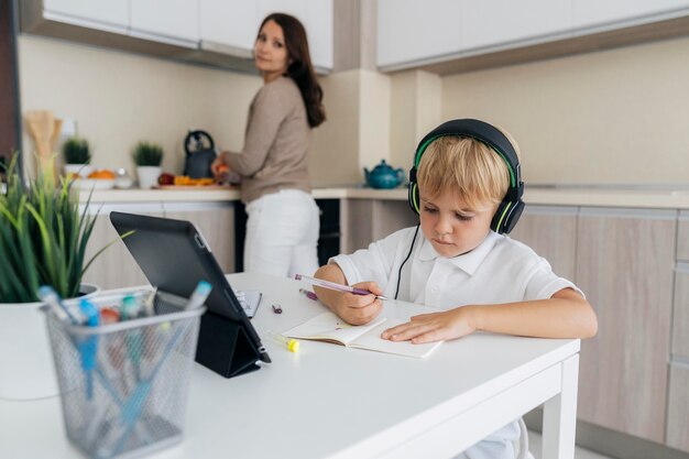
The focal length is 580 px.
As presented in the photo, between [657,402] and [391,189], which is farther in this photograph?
[391,189]

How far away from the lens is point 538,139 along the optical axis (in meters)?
2.93

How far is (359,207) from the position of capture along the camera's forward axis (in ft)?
9.69

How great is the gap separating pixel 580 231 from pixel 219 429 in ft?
6.16

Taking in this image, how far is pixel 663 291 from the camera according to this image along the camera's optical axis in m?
1.92

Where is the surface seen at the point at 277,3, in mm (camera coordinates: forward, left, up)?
(3053, 352, 1192)

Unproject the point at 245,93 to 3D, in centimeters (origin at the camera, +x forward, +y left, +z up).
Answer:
(338, 58, 80)

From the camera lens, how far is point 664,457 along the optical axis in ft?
6.64

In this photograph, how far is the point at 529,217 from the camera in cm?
225

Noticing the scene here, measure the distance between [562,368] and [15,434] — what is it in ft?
2.14

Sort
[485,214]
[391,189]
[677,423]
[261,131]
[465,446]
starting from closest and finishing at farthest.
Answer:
[465,446] → [485,214] → [677,423] → [261,131] → [391,189]

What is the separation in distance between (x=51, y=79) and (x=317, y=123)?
1.25 meters

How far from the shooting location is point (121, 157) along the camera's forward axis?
289 centimetres

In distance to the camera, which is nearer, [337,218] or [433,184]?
[433,184]

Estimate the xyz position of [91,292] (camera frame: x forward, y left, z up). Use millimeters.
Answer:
(714, 312, -78)

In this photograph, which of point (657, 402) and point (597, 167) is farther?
point (597, 167)

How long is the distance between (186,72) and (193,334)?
113 inches

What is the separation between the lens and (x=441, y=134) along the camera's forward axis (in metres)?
1.06

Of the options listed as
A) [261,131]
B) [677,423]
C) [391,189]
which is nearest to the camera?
[677,423]

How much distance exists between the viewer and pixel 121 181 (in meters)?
2.67

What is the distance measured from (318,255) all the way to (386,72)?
3.78 ft

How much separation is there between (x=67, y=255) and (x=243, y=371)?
244 mm

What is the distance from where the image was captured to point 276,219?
8.11 ft
